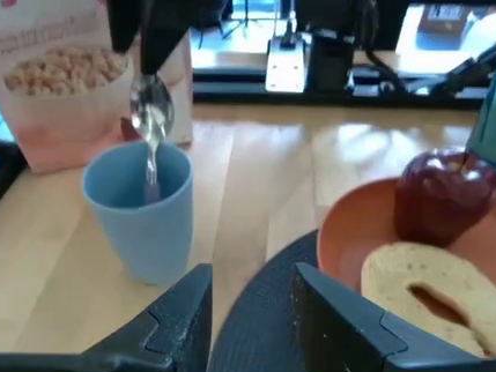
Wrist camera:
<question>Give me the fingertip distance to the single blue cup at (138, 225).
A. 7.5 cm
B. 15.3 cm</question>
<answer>B</answer>
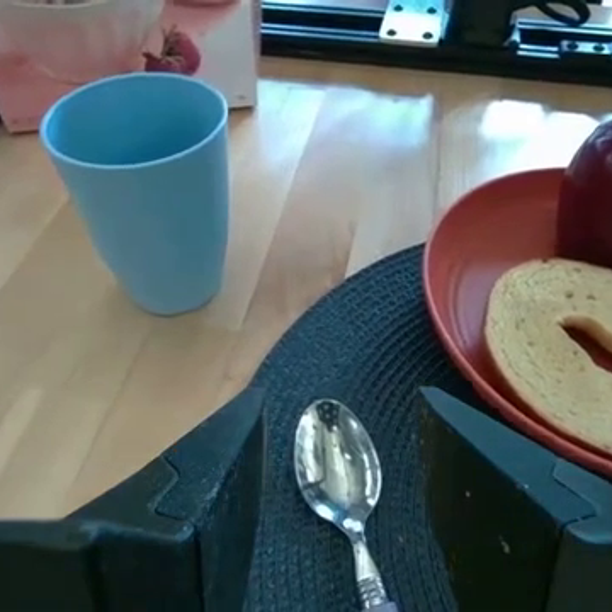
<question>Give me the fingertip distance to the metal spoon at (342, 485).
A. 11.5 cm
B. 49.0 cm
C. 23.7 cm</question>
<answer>A</answer>
